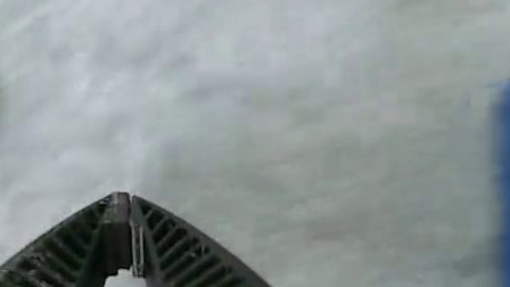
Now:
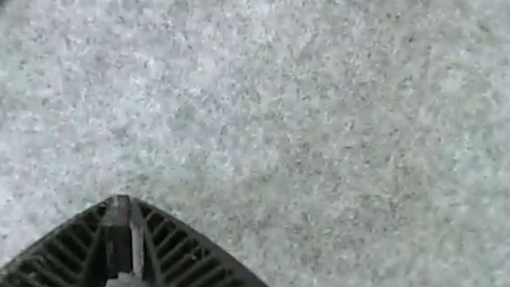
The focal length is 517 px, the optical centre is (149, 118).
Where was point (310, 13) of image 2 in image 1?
out of view
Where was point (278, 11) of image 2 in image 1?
out of view
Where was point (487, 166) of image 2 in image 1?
out of view
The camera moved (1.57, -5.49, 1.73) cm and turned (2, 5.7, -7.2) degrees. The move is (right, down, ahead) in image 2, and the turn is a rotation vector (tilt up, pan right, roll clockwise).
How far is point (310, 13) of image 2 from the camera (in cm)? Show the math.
Match in image 1: out of view, so can't triangulate
Estimated depth ~ 14.1 cm
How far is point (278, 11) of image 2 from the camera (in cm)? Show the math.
Match in image 1: out of view, so can't triangulate
Estimated depth ~ 14.0 cm
